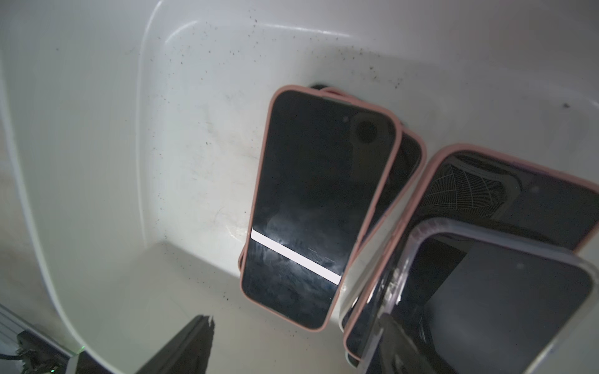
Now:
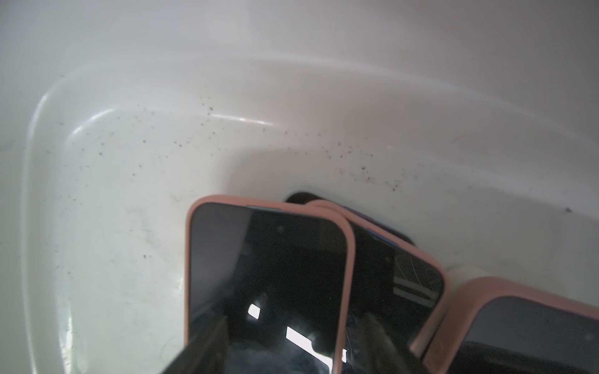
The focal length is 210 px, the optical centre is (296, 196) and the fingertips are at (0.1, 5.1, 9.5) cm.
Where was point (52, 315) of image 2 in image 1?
[151, 182]
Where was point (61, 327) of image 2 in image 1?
[155, 193]
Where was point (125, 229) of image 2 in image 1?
[195, 121]
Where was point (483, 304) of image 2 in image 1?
[446, 156]
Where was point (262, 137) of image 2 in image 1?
[292, 43]
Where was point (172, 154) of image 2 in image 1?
[227, 61]
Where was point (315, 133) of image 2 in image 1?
[333, 38]
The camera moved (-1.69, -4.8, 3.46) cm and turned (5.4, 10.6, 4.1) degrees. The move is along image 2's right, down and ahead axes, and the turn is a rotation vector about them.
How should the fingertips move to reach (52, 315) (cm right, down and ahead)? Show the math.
In image 1: (151, 182)
Lens distortion: small, but non-square pixels can throw off triangulation
Depth ≈ 11.5 cm
Right of the camera ≈ -13.4 cm
Down from the camera ≈ 6.0 cm
Offset = (right, down, depth) - fingertips = (-13.4, 6.0, 11.5) - (0.1, 5.1, 9.5) = (-13.5, 0.9, 2.0) cm
Between the fingers? no
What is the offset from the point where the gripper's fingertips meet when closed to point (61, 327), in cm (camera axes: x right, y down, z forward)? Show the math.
In image 1: (155, 193)
Lens distortion: small, but non-square pixels can throw off triangulation
Depth ≈ 11.9 cm
Right of the camera ≈ -13.4 cm
Down from the camera ≈ 6.9 cm
Offset = (right, down, depth) - fingertips = (-13.4, 6.9, 11.9) - (0.1, 5.1, 9.5) = (-13.5, 1.8, 2.4) cm
Between the fingers? no
